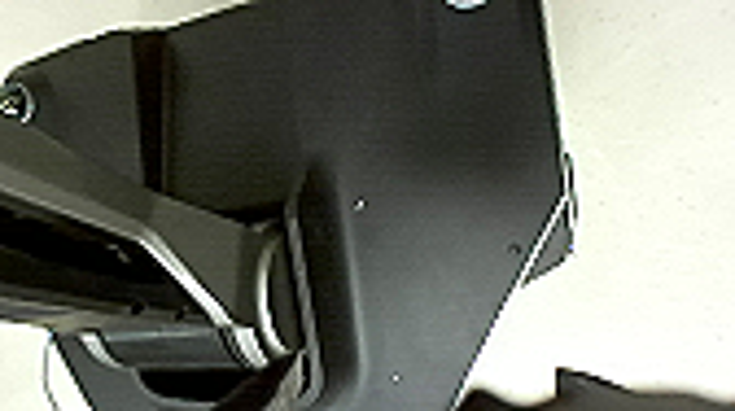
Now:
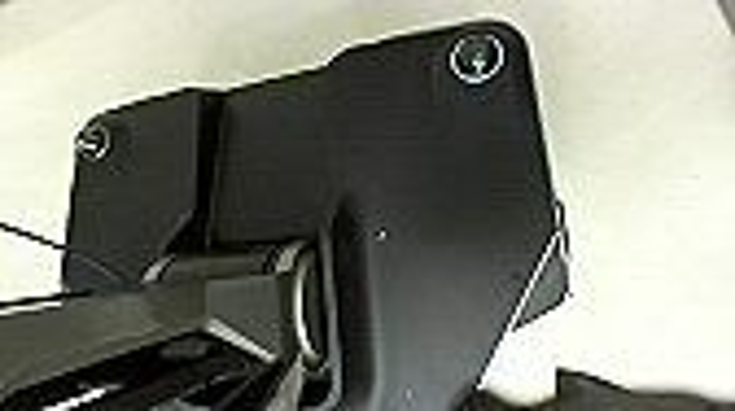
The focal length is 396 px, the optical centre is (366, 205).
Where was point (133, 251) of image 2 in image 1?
hidden
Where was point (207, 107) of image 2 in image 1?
[144, 50]
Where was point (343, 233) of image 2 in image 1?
[315, 205]
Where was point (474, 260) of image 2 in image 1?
[468, 231]
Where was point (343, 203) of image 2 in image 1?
[312, 168]
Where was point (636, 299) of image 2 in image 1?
[638, 240]
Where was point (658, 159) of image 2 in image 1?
[674, 84]
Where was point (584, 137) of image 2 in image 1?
[591, 61]
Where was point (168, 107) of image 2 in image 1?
[95, 54]
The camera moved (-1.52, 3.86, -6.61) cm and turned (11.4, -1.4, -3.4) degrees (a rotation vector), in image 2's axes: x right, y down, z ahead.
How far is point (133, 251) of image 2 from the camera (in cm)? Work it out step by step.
Same point in image 1: hidden, so can't triangulate
Depth by eye ≈ 51.6 cm
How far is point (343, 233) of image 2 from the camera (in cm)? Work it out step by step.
Same point in image 1: (315, 205)
Lens distortion: small
Corrected for the turn = (315, 205) rotated by (-11.4, 1.4, 3.4) degrees = (322, 282)
Shift in y = 282 − 233 = 49 px
Pixels from centre = 282 − 205 = 77 px
Depth = (focal length × move down − pixels from centre × move ahead) ÷ shift = (396 × 3.86 − 77 × (-6.61)) ÷ 49 = (1528.56 − (-508.97)) ÷ 49 = 2037.53 ÷ 49 = 41.6 cm
